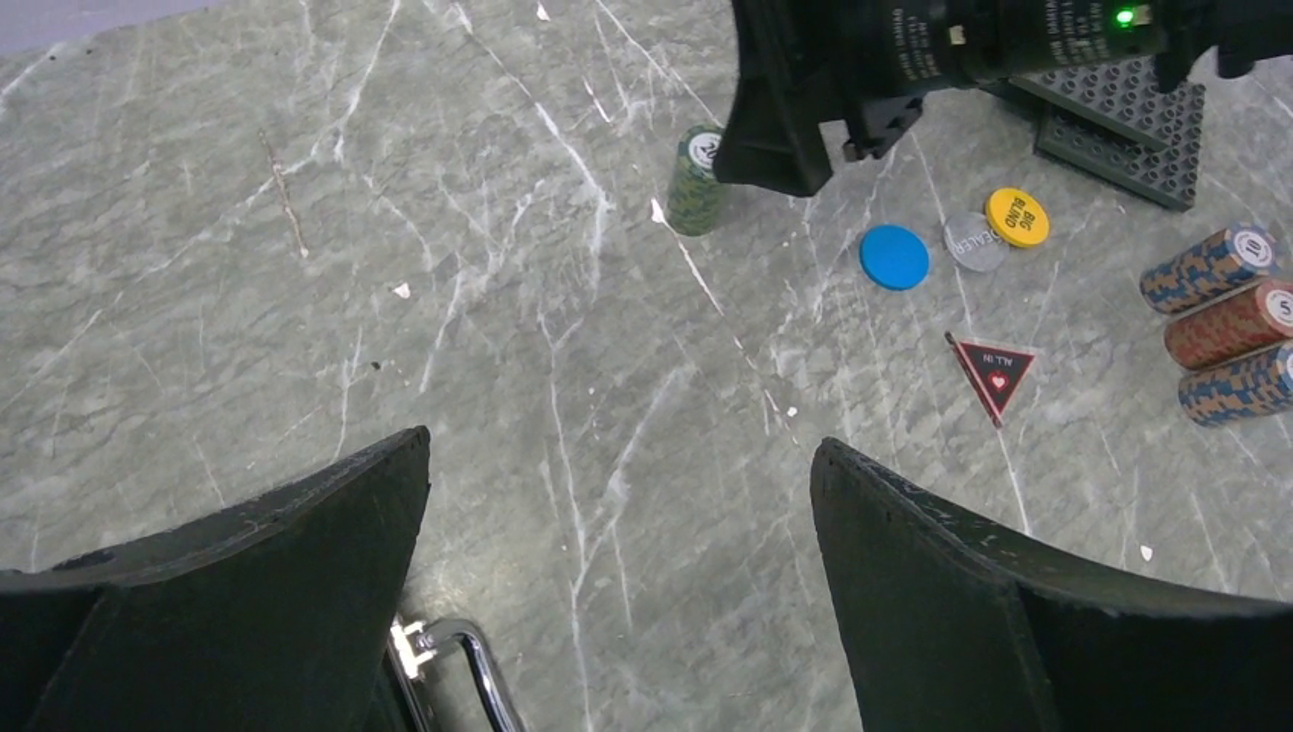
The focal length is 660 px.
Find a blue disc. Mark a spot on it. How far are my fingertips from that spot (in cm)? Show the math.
Where the fingertips would meet: pixel (617, 447), depth: about 14.9 cm
Blue disc: pixel (895, 255), depth: about 46.6 cm
Forward = object depth - fingertip depth = 46.6 - 14.9 = 31.7 cm
Right of the fingertips: about 18.4 cm
Down from the fingertips: about -9.9 cm
Total distance = sqrt(forward^2 + right^2 + down^2) = sqrt(31.7^2 + 18.4^2 + (-9.9)^2) = 38.0 cm
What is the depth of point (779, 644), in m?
0.373
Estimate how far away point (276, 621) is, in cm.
8.9
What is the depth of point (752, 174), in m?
0.352
